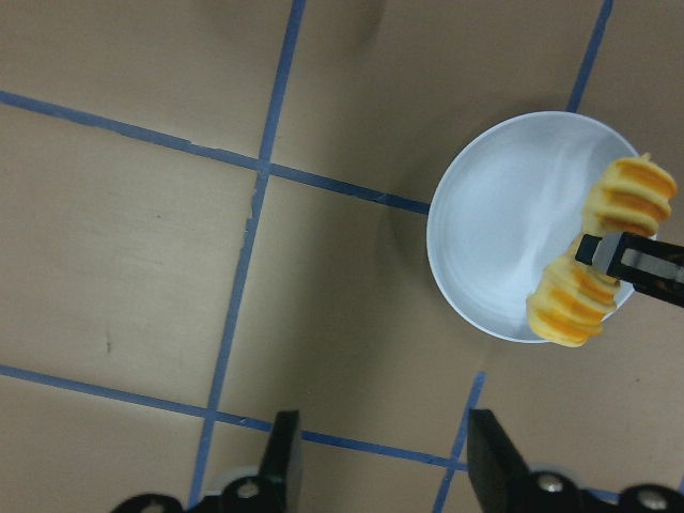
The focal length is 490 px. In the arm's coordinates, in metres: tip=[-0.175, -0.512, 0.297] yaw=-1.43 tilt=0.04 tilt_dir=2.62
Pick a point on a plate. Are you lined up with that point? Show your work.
Plate: at (501, 234)
Going straight down, the gripper lands at: (367, 274)
Offset right in the image ≈ 0.122 m
Offset up in the image ≈ 0.036 m
Image right, in the arm's axes = (cos(yaw), sin(yaw)) = (cos(-1.43), sin(-1.43)) = (0.140, -0.990)
Image up, in the arm's axes = (-sin(yaw), cos(yaw)) = (0.990, 0.140)
Move = offset right · image right + offset up · image up = 0.122 · (0.140, -0.990) + 0.036 · (0.990, 0.140) = (0.053, -0.116) m
New position = tip + move = (-0.175, -0.512) + (0.053, -0.116) = (-0.122, -0.628) m
Length of the move = √(0.053² + (-0.116)²) = 0.128 m
Lined up (within 0.02 m)? 0.128 ≥ 0.02, so no
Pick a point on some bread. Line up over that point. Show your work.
Bread: at (575, 297)
Going straight down, the gripper lands at: (367, 274)
Offset right in the image ≈ 0.159 m
Offset up in the image ≈ -0.005 m
Image right, in the arm's axes = (cos(yaw), sin(yaw)) = (cos(-1.43), sin(-1.43)) = (0.140, -0.990)
Image up, in the arm's axes = (-sin(yaw), cos(yaw)) = (0.990, 0.140)
Move = offset right · image right + offset up · image up = 0.159 · (0.140, -0.990) + (-0.005) · (0.990, 0.140) = (0.017, -0.158) m
New position = tip + move = (-0.175, -0.512) + (0.017, -0.158) = (-0.158, -0.670) m
Length of the move = √(0.017² + (-0.158)²) = 0.159 m
Lined up to begin with (within 0.02 m)? 0.159 ≥ 0.02, so no
